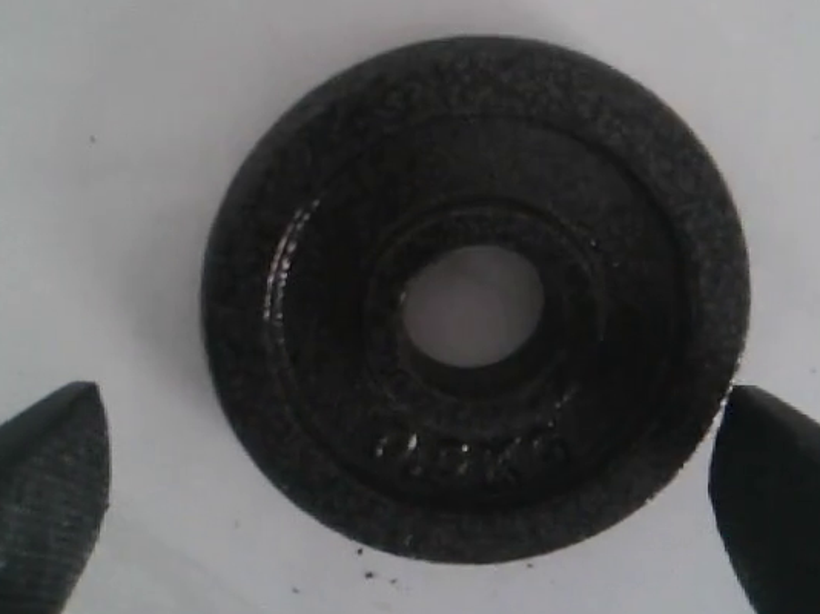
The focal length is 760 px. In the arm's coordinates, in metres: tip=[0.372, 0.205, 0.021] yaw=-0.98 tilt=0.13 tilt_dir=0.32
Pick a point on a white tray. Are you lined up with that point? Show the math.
White tray: pixel (88, 54)
Spot straight below the gripper: (418, 424)
Error right in the image ≈ -0.054 m
Error up in the image ≈ 0.058 m
Image right, in the arm's axes = (cos(yaw), sin(yaw)) = (cos(-0.98), sin(-0.98)) = (0.557, -0.830)
Image up, in the arm's axes = (-sin(yaw), cos(yaw)) = (0.830, 0.557)
Move = error right · image right + error up · image up = -0.054 · (0.557, -0.830) + 0.058 · (0.830, 0.557) = (0.018, 0.077) m
Goal = tip + move = (0.372, 0.205) + (0.018, 0.077) = (0.390, 0.282) m
Length of the move = √(0.018² + 0.077²) = 0.079 m
Lined up (within 0.02 m)? 0.079 ≥ 0.02, so no
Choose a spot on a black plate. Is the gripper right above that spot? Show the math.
Black plate: pixel (317, 298)
Spot straight below the gripper: (418, 424)
Error right in the image ≈ -0.017 m
Error up in the image ≈ 0.022 m
Image right, in the arm's axes = (cos(yaw), sin(yaw)) = (cos(-0.98), sin(-0.98)) = (0.557, -0.830)
Image up, in the arm's axes = (-sin(yaw), cos(yaw)) = (0.830, 0.557)
Move = error right · image right + error up · image up = -0.017 · (0.557, -0.830) + 0.022 · (0.830, 0.557) = (0.009, 0.026) m
Goal = tip + move = (0.372, 0.205) + (0.009, 0.026) = (0.381, 0.231) m
Length of the move = √(0.009² + 0.026²) = 0.028 m
Lined up (within 0.02 m)? 0.028 ≥ 0.02, so no
